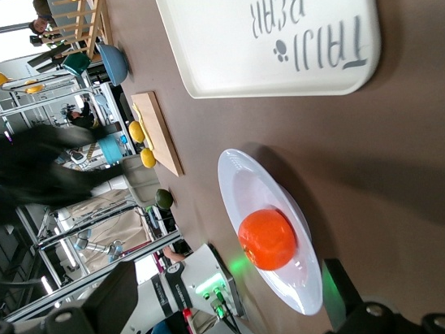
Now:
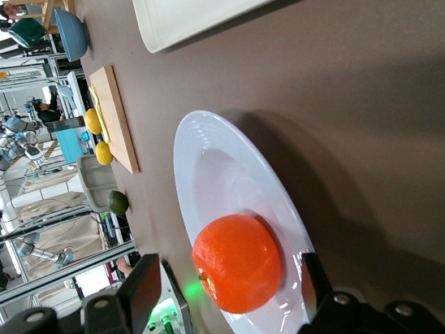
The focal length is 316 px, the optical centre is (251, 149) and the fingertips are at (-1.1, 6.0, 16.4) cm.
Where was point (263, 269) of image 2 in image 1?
[283, 242]
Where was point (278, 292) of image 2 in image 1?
[294, 257]
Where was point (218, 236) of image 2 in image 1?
[253, 223]
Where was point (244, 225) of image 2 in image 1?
[269, 215]
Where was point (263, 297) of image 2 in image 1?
[285, 260]
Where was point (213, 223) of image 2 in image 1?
[249, 215]
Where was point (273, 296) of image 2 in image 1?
[291, 259]
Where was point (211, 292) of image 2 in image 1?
[252, 259]
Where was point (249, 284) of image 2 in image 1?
[275, 251]
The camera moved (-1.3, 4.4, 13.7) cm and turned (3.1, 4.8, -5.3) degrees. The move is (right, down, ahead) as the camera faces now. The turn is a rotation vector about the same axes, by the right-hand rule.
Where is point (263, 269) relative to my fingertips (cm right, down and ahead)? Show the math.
In image 1: (283, 242)
Lens distortion: small, but the shift is too small to rely on once the turn is undone
Depth ≈ 22.3 cm
Right of the camera = (x - centre x) × depth / focal length = (263 - 251) × 22.3 / 316 = 0.8 cm
Down from the camera = (y - centre y) × depth / focal length = (269 - 149) × 22.3 / 316 = 8.5 cm
From the fingertips = (right, down, depth) - fingertips = (0.8, 8.5, 22.3) - (-1.1, 6.0, 16.4) = (1.9, 2.5, 5.9) cm
Would closing now pinch that exact spot? no
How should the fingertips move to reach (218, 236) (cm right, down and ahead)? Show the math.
In image 1: (253, 223)
Lens distortion: small
With the camera's turn undone = (253, 223) rotated by (-3.1, -4.8, 5.3) degrees = (219, 240)
Shift in y = 240 - 236 = 4 px, too small to triangulate
Depth ≈ 23.5 cm
Right of the camera = (x - centre x) × depth / focal length = (218 - 251) × 23.5 / 316 = -2.5 cm
Down from the camera = (y - centre y) × depth / focal length = (236 - 149) × 23.5 / 316 = 6.5 cm
From the fingertips = (right, down, depth) - fingertips = (-2.5, 6.5, 23.5) - (-1.1, 6.0, 16.4) = (-1.4, 0.5, 7.1) cm
Would closing now pinch that exact spot? no
